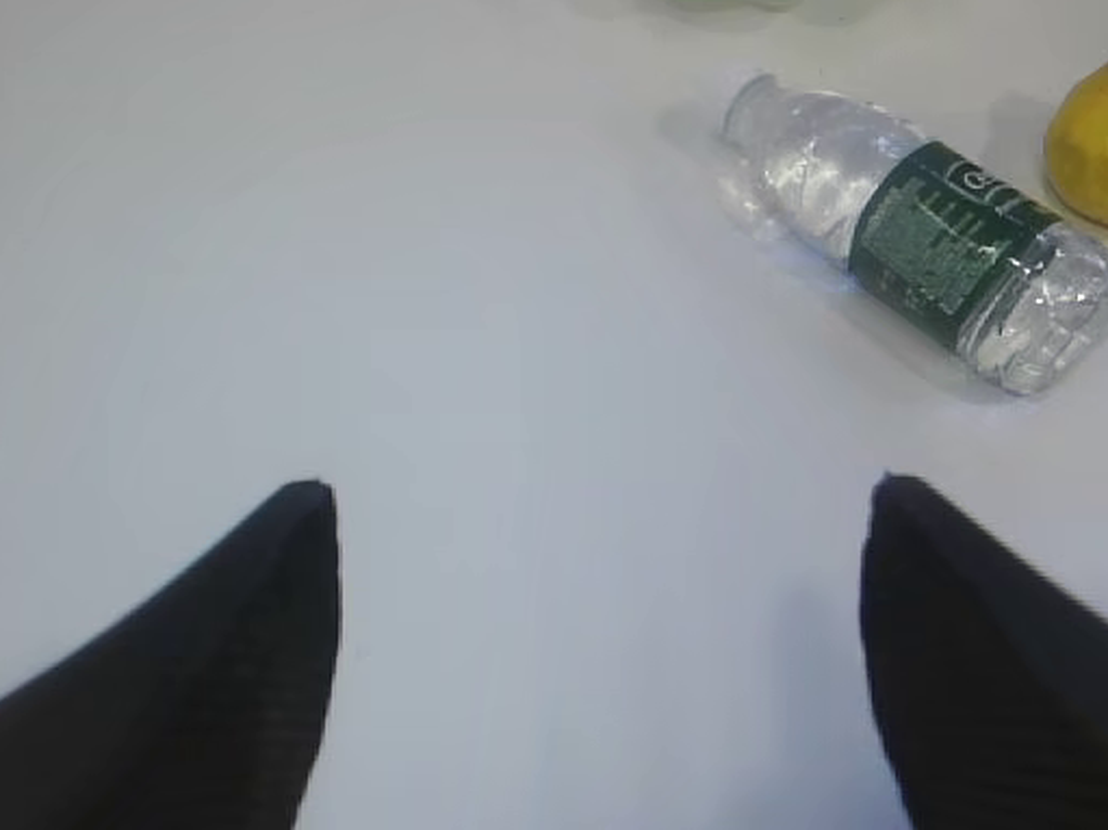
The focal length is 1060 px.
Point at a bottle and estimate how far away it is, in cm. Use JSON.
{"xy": [957, 250], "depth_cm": 36.6}
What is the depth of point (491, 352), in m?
0.406
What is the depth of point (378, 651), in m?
0.337
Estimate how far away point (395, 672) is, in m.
0.332
